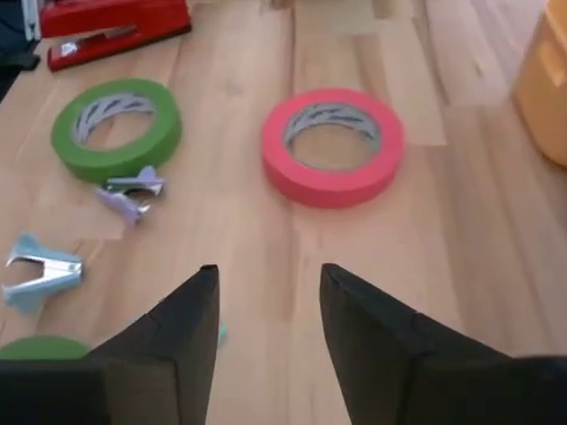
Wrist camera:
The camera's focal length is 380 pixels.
How close are the fingertips to the pinkish-red tape roll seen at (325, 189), distance-wise?
A: 19.6 centimeters
B: 41.0 centimeters
Answer: A: 19.6 centimeters
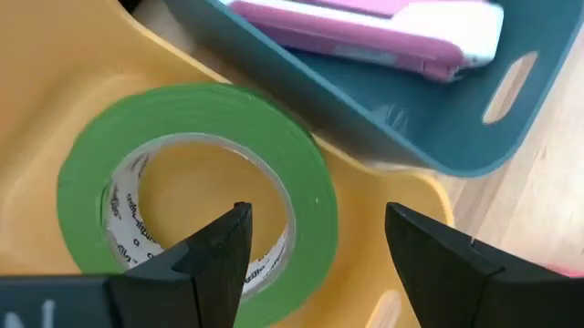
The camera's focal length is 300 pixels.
How close are the fingertips to the green tape roll, distance-wise?
A: 1.4 centimeters
B: 12.1 centimeters
C: 2.9 centimeters
D: 5.9 centimeters
Answer: D: 5.9 centimeters
